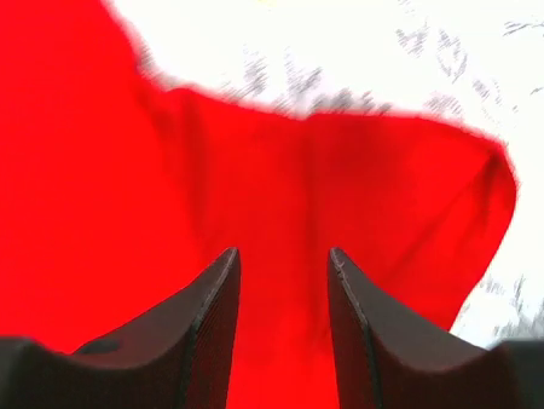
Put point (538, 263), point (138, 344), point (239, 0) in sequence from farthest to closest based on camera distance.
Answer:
point (538, 263) > point (239, 0) > point (138, 344)

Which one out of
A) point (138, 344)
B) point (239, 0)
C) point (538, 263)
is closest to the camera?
point (138, 344)

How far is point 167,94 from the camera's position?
0.21m

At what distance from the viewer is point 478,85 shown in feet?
0.68

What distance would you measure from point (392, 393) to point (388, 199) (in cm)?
16.1

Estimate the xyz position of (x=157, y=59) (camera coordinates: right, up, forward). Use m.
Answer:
(-0.051, 0.064, 0.211)

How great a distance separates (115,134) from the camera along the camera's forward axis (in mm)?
215

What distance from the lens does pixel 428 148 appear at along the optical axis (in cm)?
20.2

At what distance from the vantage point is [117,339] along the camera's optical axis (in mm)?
79

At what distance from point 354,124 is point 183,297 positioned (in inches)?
4.99

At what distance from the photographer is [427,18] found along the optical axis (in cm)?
20.2

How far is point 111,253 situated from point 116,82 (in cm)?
7.9

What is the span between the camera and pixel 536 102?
20.8cm

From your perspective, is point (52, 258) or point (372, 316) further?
point (52, 258)

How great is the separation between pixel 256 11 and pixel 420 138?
9.0cm

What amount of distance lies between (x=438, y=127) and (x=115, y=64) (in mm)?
143

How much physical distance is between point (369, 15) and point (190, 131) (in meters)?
0.09

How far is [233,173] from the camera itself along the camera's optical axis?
21.5cm

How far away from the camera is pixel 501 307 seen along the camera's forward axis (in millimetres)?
231

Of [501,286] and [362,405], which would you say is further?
[501,286]

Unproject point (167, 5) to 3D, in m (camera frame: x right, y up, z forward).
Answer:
(-0.045, 0.087, 0.206)

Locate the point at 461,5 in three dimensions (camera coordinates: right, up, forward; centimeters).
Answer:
(8.2, 8.6, 20.0)

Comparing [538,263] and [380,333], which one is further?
[538,263]
